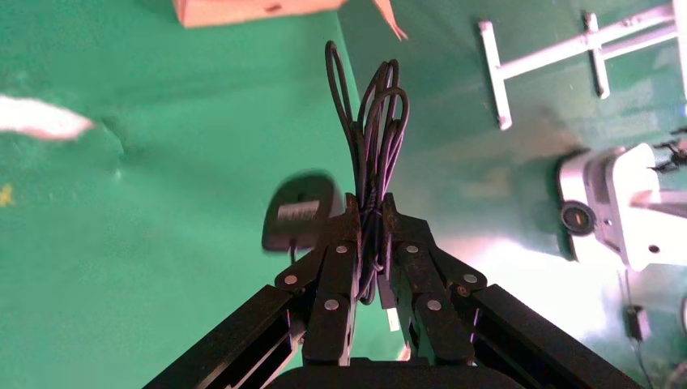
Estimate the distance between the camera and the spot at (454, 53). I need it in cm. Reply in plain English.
That's 50.5 centimeters.

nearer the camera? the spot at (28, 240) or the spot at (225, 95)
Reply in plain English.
I'd say the spot at (28, 240).

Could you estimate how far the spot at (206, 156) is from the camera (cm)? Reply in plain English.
Somewhere near 34.1 centimeters.

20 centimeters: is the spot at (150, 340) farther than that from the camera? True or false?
true

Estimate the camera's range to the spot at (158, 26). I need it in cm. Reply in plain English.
The spot at (158, 26) sits about 32.0 centimeters away.

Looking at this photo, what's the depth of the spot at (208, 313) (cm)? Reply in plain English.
I'd estimate 34.3 centimeters.

